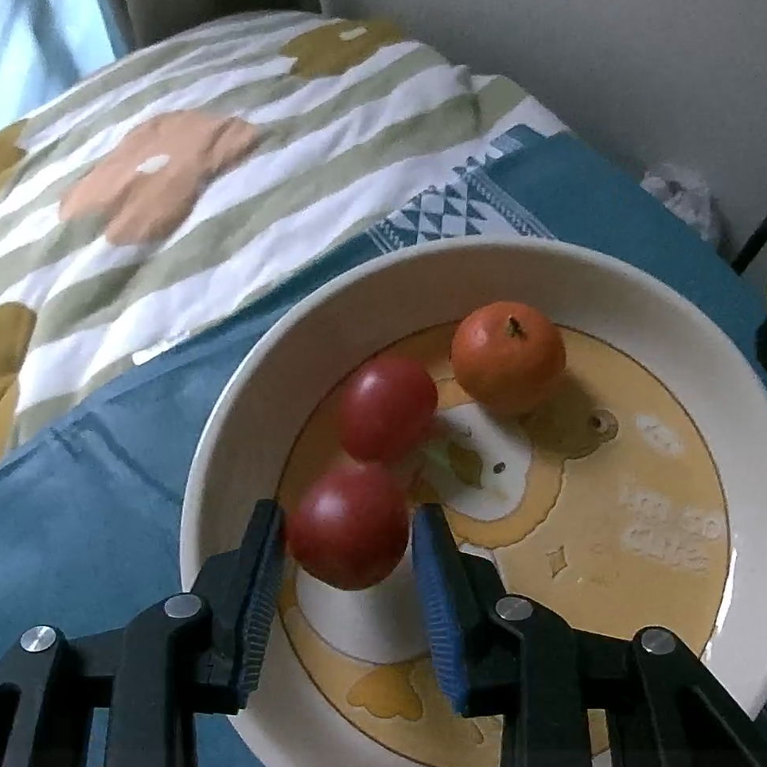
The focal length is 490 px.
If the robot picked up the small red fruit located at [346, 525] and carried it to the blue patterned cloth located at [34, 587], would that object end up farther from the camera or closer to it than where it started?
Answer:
Farther
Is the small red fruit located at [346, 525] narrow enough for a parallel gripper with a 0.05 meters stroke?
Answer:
Yes
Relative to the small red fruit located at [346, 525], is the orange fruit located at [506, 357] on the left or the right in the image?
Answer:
Right
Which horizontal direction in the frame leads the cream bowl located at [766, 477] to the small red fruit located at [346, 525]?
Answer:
Left
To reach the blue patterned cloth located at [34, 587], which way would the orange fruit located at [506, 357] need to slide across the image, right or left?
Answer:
Left
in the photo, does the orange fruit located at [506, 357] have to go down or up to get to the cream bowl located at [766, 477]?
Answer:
Down
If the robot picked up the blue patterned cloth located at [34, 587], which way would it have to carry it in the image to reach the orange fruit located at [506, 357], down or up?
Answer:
Up
